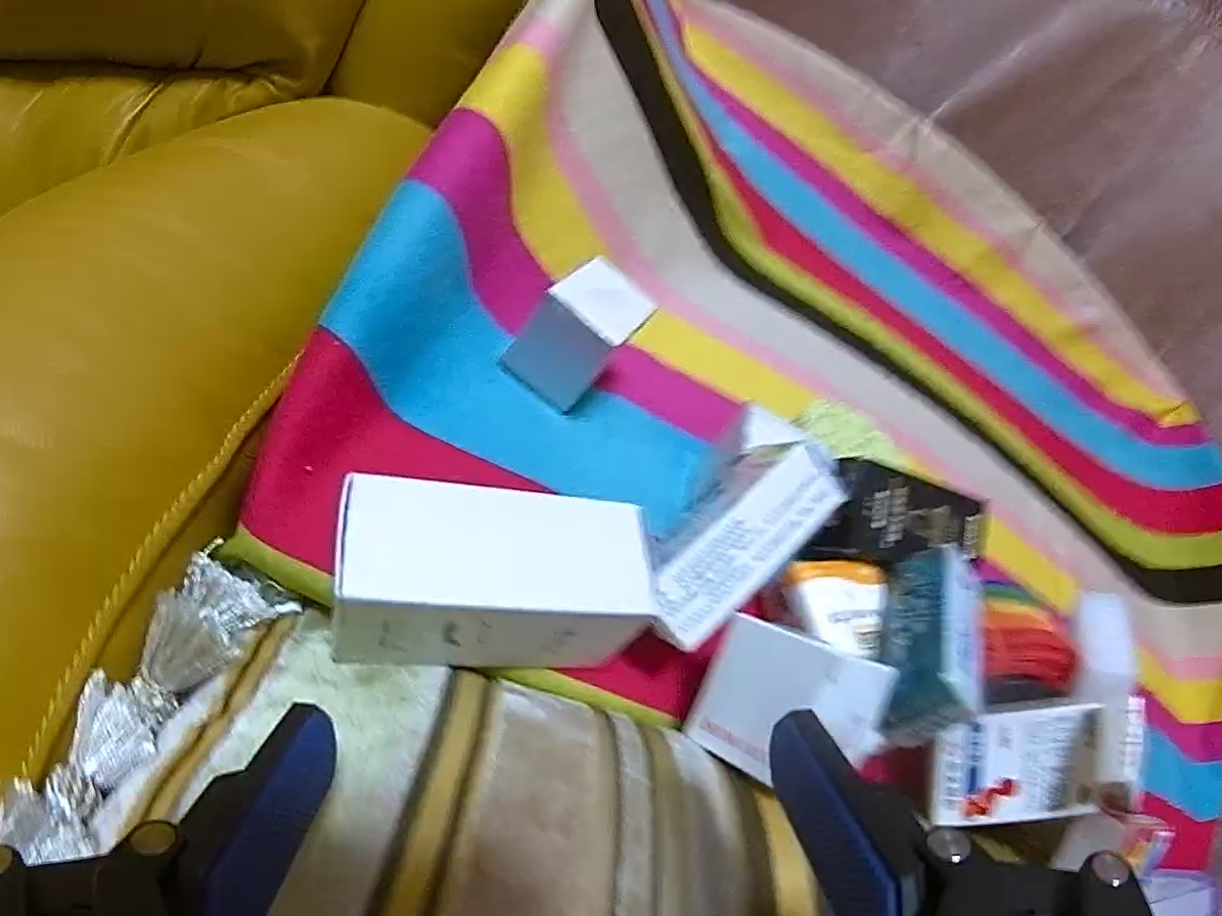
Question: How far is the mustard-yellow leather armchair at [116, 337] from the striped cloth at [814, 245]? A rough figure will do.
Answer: About 50 cm, straight-line.

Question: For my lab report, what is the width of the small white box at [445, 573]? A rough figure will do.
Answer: Roughly 5 cm.

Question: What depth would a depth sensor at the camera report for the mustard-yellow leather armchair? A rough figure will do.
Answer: Its depth is about 16 cm.

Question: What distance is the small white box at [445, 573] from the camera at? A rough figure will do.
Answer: It's 15 cm away.

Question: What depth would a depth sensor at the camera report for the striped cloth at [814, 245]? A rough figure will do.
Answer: Close to 45 cm.

